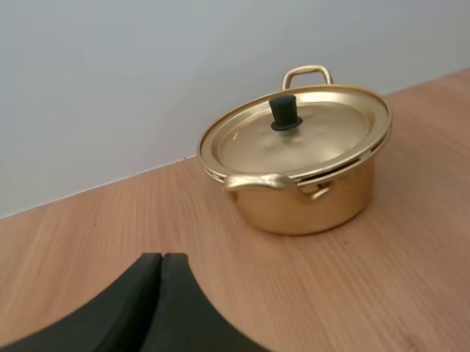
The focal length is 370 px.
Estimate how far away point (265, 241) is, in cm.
32.6
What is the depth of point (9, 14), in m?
0.39
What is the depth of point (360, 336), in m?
0.23
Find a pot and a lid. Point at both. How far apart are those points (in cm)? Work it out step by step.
Pot: at (290, 155), depth ≈ 29.1 cm
Lid: at (302, 133), depth ≈ 31.0 cm
Offset across the image ≈ 2.4 cm
Depth offset = 31.0 - 29.1 = 1.9 cm
Straight-line distance = √(offset across the image² + depth offset²) = √(2.4² + 1.9²) = 3.1 cm
